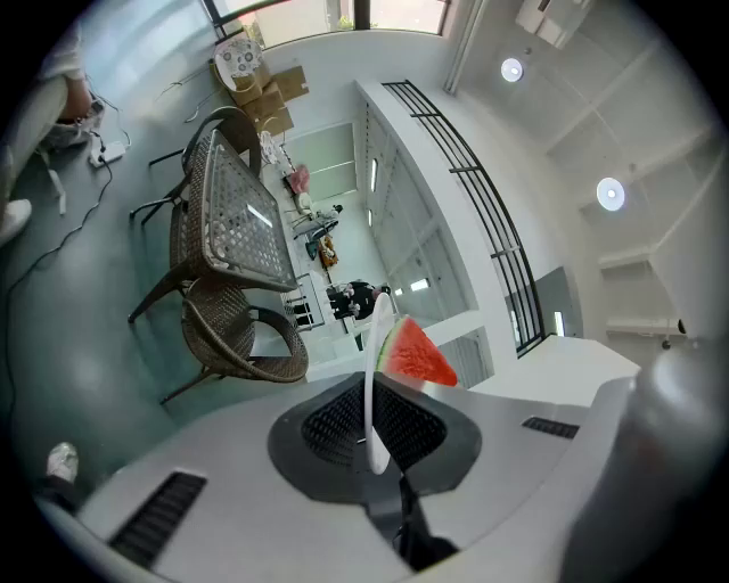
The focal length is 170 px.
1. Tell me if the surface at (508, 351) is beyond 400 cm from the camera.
No.
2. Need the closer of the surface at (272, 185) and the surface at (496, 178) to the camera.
The surface at (496, 178).
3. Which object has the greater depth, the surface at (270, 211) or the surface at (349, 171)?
The surface at (349, 171).
